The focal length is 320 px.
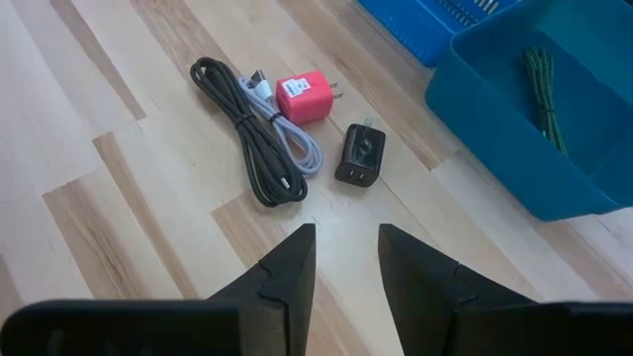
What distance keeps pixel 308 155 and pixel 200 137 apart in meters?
0.090

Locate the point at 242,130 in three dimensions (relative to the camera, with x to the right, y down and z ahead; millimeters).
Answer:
(-59, -40, 252)

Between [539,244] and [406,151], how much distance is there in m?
0.140

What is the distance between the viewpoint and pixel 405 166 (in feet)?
0.943

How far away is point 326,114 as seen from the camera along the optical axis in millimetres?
284

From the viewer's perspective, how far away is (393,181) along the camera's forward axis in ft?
0.914

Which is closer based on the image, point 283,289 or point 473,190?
point 283,289

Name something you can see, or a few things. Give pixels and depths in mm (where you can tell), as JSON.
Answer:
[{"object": "coiled black cable", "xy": [242, 125]}, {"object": "pink charger", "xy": [304, 97], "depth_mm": 258}, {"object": "black charger", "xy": [360, 154], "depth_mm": 246}]

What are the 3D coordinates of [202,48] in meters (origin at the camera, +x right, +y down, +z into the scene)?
(-0.109, -0.124, 0.302)

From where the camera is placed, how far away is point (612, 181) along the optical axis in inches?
12.32

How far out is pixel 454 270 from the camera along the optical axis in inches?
2.82

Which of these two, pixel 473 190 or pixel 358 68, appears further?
pixel 358 68

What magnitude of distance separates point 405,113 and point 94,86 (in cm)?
27.6

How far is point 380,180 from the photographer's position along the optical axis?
0.277 metres

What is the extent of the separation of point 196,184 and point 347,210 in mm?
120

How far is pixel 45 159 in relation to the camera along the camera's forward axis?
233 millimetres

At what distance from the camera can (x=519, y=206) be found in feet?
0.957

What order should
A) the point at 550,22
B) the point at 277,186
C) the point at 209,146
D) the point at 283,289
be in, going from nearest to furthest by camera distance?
the point at 283,289
the point at 277,186
the point at 209,146
the point at 550,22
